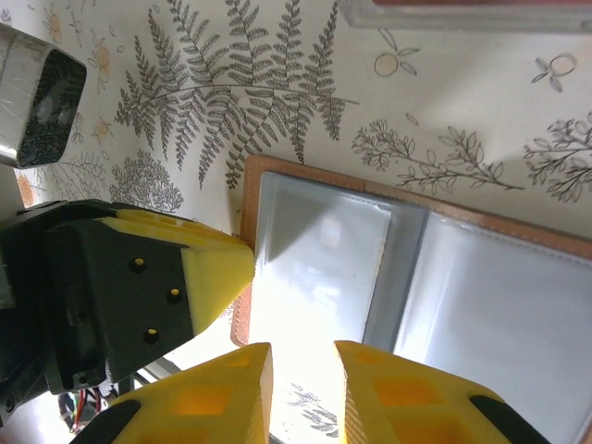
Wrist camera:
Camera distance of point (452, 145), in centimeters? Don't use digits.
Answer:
Twelve centimetres
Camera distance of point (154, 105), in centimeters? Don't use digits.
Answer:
Twenty centimetres
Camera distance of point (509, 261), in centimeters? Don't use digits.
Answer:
Eleven centimetres
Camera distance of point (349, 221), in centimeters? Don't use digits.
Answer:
Fourteen centimetres
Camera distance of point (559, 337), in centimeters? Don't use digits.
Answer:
Eleven centimetres
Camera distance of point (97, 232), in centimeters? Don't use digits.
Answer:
Twelve centimetres
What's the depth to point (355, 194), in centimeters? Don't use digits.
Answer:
Thirteen centimetres
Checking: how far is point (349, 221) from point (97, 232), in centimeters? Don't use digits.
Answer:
Nine centimetres
